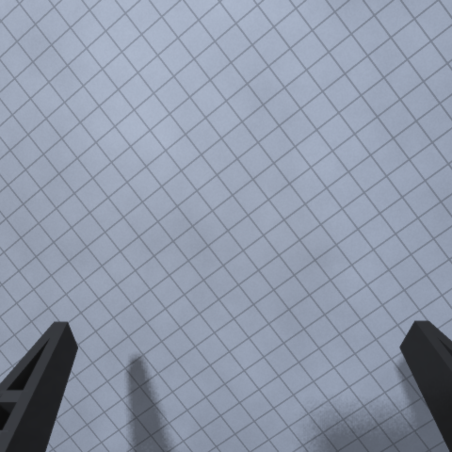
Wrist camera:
> Should you shift left or right to be lined up with the point at [134, 72]? Reply in plain English.
Left for the point at [134, 72].
> Find the left/right offset of the point at [314, 78] relative to the tips of the gripper. [mm] Reply in plain English.
32 millimetres to the right, more or less.
> How far left or right of the fingertips is the point at [150, 191] in mm? Reply in plain English.
34 millimetres to the left to line up with the point at [150, 191].
> Is the point at [134, 72] beyond where the jaws end up after a 40 millimetres advance along their pointing direction? Return a boolean.
True
> How much approach distance remains between the fingertips and the point at [314, 78] in mm? Reply in plain English.
74 millimetres more.
